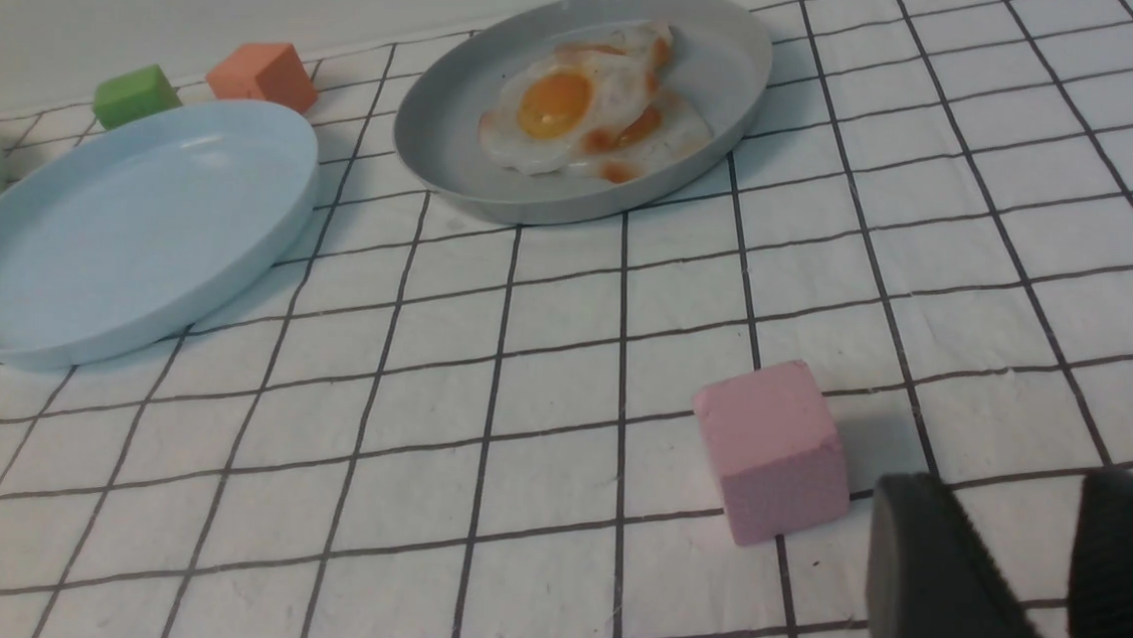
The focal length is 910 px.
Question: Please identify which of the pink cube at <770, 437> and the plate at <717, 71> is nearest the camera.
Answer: The pink cube.

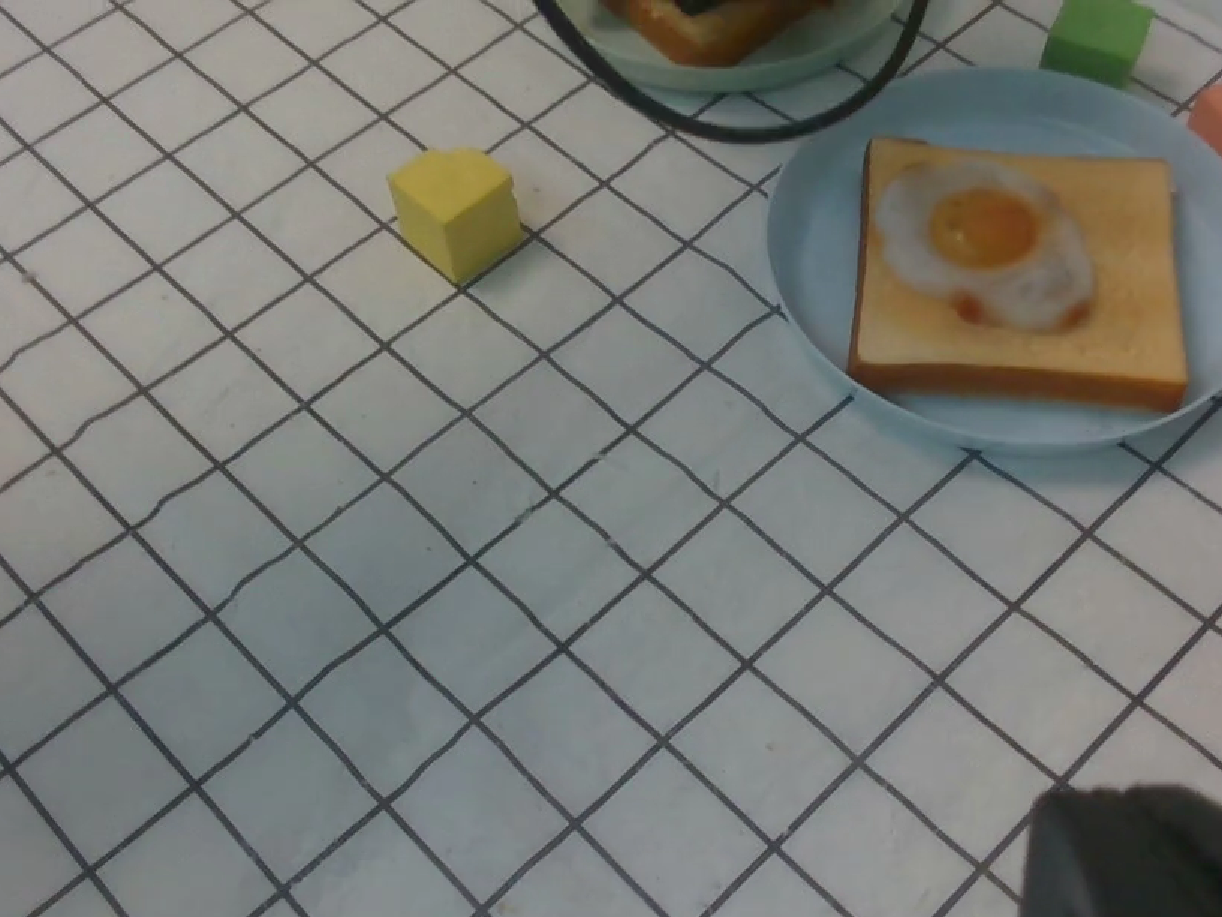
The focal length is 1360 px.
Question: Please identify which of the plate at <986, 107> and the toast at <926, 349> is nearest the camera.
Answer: The toast.

